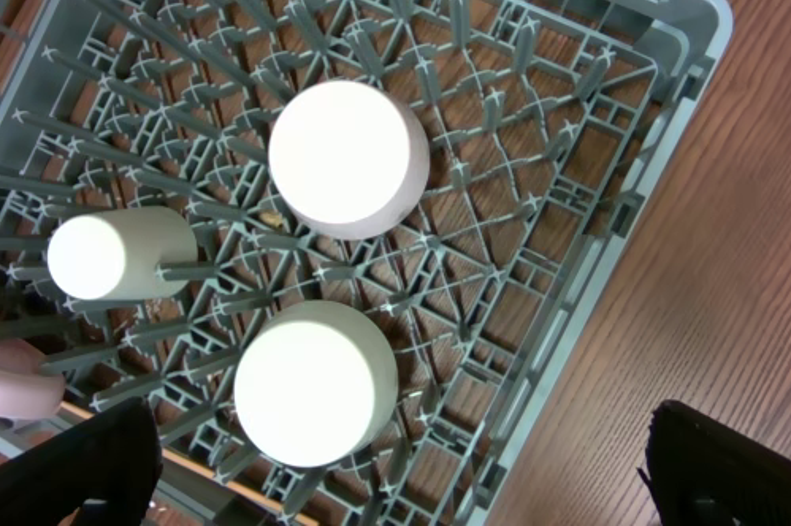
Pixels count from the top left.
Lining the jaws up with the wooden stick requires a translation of 165 mm left and 273 mm down.
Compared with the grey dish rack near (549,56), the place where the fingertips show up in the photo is lower.
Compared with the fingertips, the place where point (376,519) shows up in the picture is lower.
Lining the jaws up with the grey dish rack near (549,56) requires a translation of 118 mm right and 33 mm up.
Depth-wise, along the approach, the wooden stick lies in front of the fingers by 228 mm.
